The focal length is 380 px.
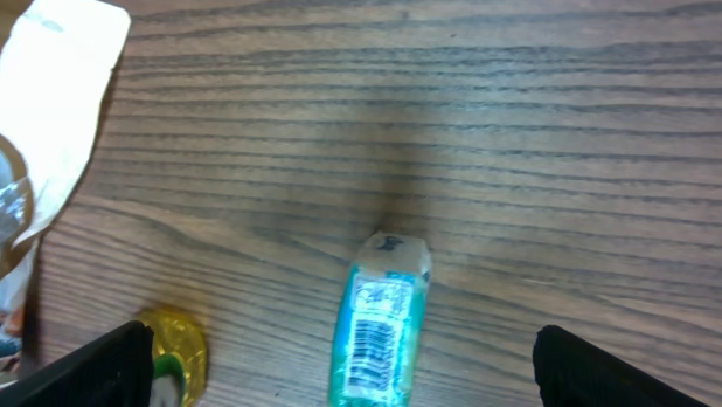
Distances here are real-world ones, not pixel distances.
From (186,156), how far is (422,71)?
113mm

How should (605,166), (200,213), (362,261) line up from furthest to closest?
(200,213), (605,166), (362,261)

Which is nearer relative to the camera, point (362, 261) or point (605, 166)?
point (362, 261)

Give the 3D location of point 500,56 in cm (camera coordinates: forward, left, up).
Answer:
(15.3, -5.6, 5.9)

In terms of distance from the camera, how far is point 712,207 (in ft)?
0.498

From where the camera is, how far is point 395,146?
0.534ft

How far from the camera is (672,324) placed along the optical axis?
16.0 cm

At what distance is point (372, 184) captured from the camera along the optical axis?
0.166m

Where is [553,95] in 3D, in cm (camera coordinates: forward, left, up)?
(15.3, -7.7, 4.3)

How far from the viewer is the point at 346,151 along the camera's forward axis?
0.165 meters

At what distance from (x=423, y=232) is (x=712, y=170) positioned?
11.4 centimetres

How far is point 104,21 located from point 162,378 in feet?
0.524

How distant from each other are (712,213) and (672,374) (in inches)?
2.76

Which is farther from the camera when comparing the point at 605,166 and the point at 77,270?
the point at 77,270

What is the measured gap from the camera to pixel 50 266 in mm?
191

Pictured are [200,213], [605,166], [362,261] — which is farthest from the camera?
[200,213]

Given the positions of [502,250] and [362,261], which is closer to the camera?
[362,261]

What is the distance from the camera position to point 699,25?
0.472 feet

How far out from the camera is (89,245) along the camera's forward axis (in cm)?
18.7

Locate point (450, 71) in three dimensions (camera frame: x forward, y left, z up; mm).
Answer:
(156, -37, 54)

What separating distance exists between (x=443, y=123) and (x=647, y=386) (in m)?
0.115

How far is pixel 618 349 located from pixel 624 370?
11.6 cm

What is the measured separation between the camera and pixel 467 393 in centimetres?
17.5
